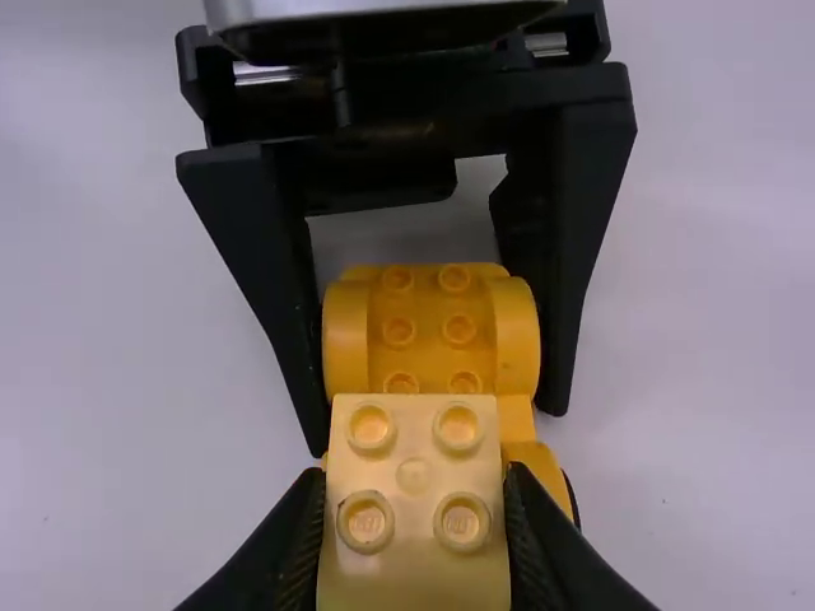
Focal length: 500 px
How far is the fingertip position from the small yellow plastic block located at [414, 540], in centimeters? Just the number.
1.1
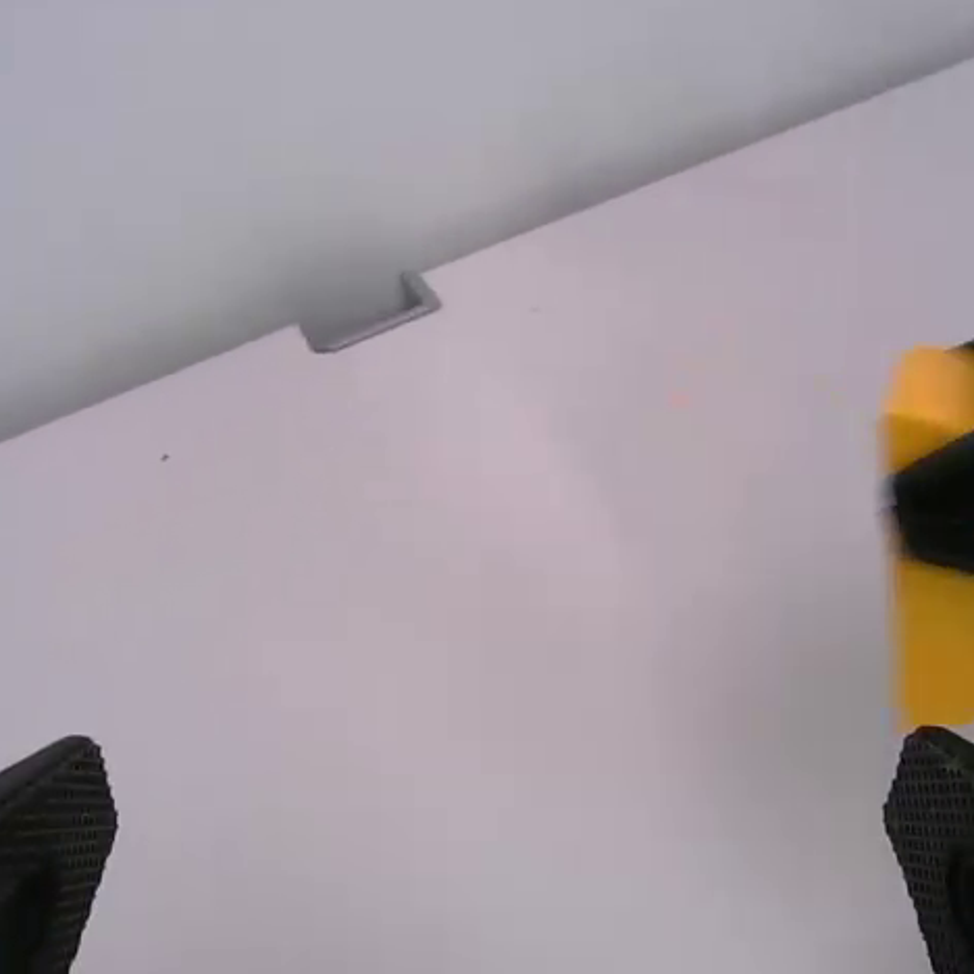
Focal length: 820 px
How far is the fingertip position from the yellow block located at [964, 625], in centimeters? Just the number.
8.8
